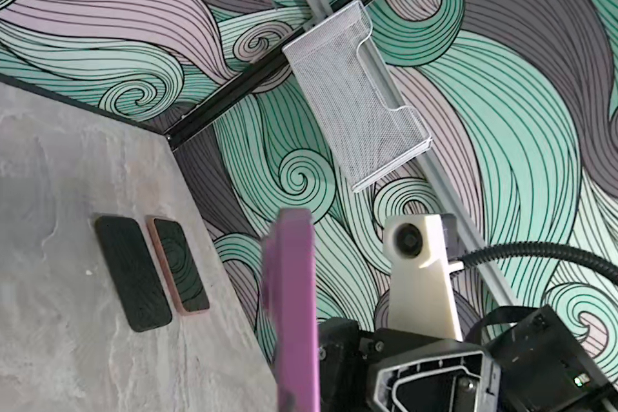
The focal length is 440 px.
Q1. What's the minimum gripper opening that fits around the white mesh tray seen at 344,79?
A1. 14.2 cm

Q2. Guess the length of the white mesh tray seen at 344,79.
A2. 27.2 cm

